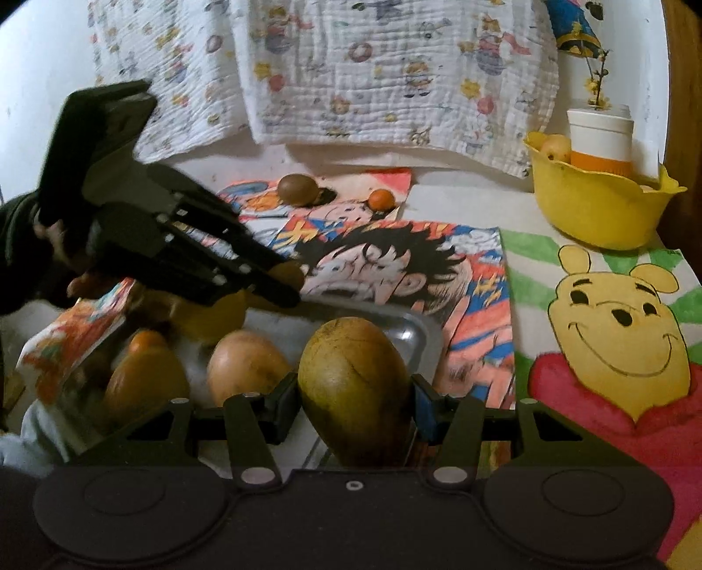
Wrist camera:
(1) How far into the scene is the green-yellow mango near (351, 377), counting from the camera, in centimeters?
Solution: about 11.9cm
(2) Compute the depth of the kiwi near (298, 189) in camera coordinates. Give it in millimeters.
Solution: about 455mm
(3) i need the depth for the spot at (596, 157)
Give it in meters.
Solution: about 0.253m
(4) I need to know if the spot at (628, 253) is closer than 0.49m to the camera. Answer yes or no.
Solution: yes
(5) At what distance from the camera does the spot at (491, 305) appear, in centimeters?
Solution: about 23.7cm
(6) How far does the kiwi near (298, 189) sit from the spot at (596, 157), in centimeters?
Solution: about 39.6cm
